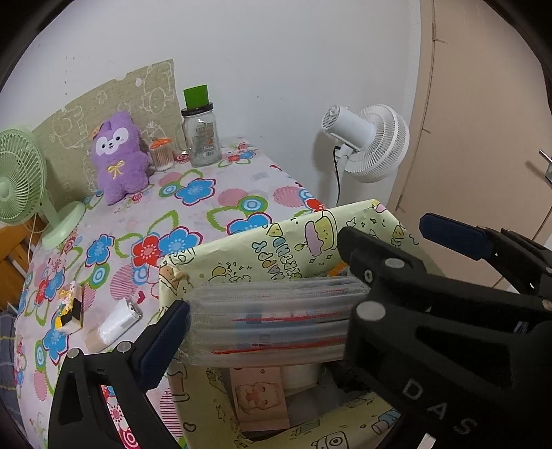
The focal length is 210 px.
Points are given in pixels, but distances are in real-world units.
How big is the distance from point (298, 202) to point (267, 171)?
12.2cm

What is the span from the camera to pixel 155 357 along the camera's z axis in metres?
0.065

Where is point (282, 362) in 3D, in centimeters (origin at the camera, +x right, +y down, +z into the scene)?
(0.2, 5.9, 9.2)

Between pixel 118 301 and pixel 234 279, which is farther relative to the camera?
pixel 118 301

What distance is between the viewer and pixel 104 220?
1.095 ft

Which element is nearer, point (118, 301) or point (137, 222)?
point (118, 301)

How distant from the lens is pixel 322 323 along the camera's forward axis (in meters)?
0.094

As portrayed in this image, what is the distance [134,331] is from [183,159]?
0.450 m

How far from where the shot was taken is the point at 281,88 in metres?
0.524

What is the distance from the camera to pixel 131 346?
6.3 cm

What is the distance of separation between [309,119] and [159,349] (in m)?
0.755

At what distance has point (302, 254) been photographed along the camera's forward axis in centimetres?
18.3

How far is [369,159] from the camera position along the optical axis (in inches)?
22.38

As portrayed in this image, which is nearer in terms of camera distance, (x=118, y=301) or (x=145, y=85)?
(x=118, y=301)

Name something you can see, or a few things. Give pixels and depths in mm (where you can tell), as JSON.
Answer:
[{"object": "white roll", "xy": [117, 321], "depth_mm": 179}, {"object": "yellow-green cartoon-print fabric box", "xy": [276, 242], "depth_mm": 164}, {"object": "green lid", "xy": [196, 96], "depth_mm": 338}, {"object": "green desk fan", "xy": [17, 173]}, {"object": "purple plush", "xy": [117, 155], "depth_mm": 335}, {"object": "small cotton-swab jar", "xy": [160, 155], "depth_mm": 425}]

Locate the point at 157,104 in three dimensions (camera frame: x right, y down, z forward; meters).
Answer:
(-0.310, -0.351, 0.393)

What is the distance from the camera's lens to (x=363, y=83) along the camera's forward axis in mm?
609

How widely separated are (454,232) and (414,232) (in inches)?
47.70
